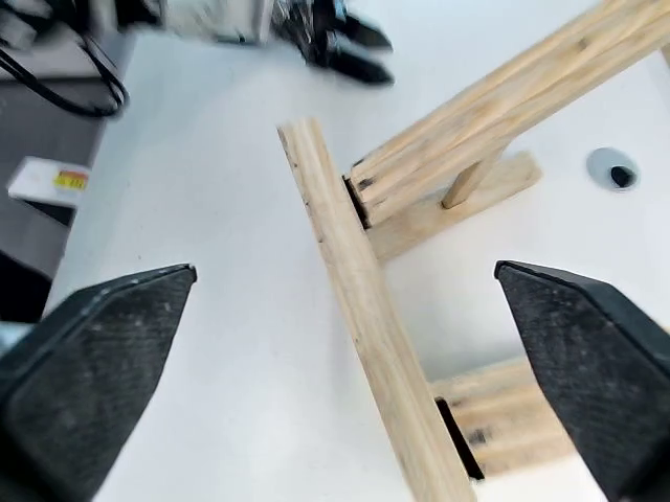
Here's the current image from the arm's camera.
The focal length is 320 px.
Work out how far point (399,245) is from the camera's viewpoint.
approximately 30.9 centimeters
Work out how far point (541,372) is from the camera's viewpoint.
approximately 7.9 centimeters
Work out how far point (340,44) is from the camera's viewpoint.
approximately 36.8 centimeters
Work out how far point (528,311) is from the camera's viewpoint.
approximately 8.4 centimeters
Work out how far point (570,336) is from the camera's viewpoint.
approximately 6.9 centimeters
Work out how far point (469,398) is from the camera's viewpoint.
approximately 24.2 centimeters
